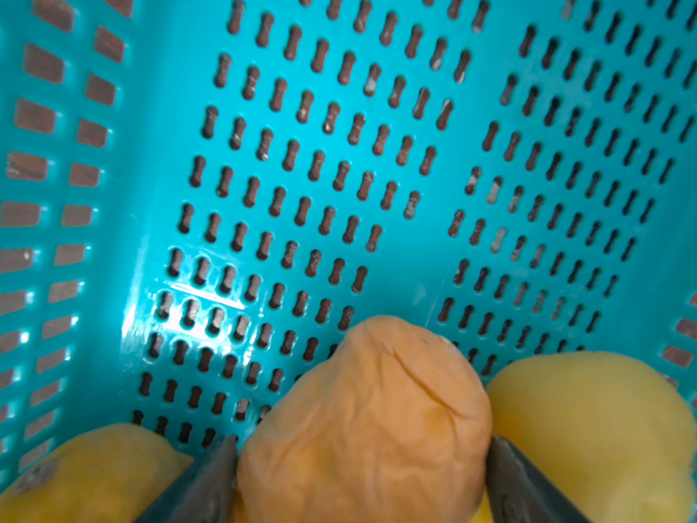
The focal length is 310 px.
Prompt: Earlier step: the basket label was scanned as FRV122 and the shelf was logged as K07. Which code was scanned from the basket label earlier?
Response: The basket label was scanned as FRV122.

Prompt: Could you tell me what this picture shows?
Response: A close-up view into a turquoise plastic basket full of holes, with a wrinkled orange lump between dark gripper fingertips and a yellowish lump on either side.

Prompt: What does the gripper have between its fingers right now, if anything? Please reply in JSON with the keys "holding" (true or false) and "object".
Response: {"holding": true, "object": "wrinkled orange lump"}

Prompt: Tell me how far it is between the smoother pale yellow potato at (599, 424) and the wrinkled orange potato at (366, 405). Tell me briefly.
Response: It's about 2.6 in.

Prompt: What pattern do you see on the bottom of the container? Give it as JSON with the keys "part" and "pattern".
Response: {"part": "bottom of the container", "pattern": "rows of small elongated holes"}

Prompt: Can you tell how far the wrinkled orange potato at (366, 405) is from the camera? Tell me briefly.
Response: It's roughly 3.0 in from the lens.

